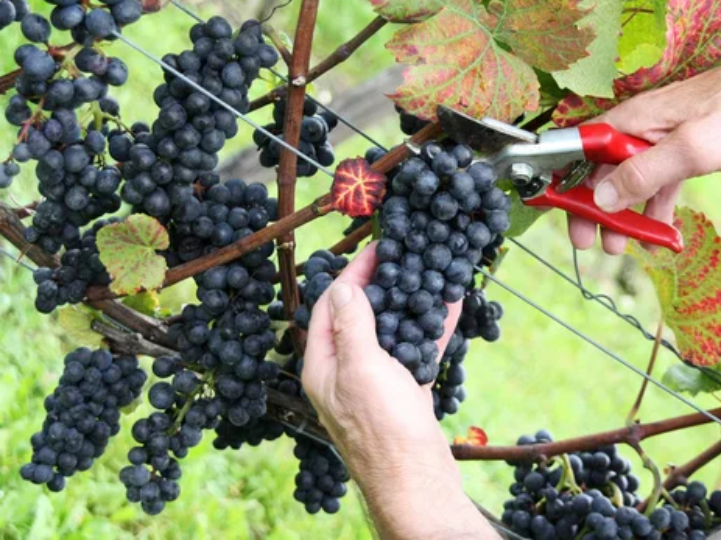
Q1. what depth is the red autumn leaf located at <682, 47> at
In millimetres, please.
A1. ~937 mm

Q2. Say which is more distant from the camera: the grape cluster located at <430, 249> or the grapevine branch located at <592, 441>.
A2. The grapevine branch

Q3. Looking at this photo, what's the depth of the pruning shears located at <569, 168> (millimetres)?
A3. ~955 mm

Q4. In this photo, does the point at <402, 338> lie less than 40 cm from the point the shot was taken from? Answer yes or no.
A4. No

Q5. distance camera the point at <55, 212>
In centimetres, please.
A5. ~94.3 cm

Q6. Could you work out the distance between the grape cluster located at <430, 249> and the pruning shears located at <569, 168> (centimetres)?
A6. ~13.2 cm

